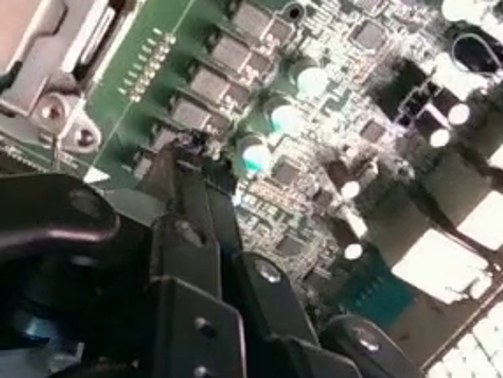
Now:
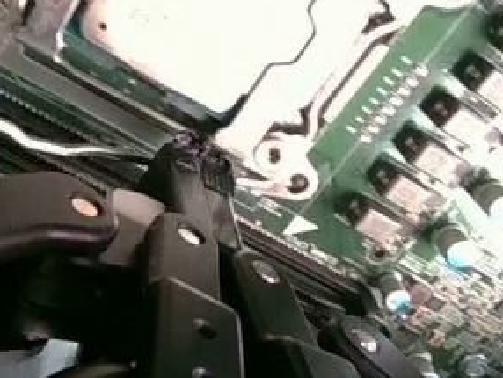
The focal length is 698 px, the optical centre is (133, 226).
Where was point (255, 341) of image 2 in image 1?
on the gripper
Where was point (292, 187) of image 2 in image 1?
[82, 141]
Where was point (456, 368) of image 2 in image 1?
hidden
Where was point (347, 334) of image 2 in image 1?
on the gripper
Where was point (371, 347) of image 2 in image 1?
on the gripper
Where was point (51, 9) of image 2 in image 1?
out of view
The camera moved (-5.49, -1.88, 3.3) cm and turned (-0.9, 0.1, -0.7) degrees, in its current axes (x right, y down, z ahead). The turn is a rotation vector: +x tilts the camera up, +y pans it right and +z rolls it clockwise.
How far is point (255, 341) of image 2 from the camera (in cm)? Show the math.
Same point in image 1: it moves with the camera, so can't triangulate
Estimated depth ≈ 10.6 cm
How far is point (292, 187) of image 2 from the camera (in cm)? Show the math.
Same point in image 1: (82, 141)
Lens distortion: small
With the camera's turn undone = (82, 141) rotated by (0.9, -0.1, 0.7) degrees = (82, 129)
Shift in x = 82 − 292 = -210 px
Pixels from centre = 82 − 133 = -51 px
Depth = (focal length × move right − pixels from centre × move ahead) / shift = (698 × (-5.49) − (-51) × 3.3) / (-210) = (-3832.02 − (-168.3)) / (-210) = -3663.72 / (-210) = 17.4 cm
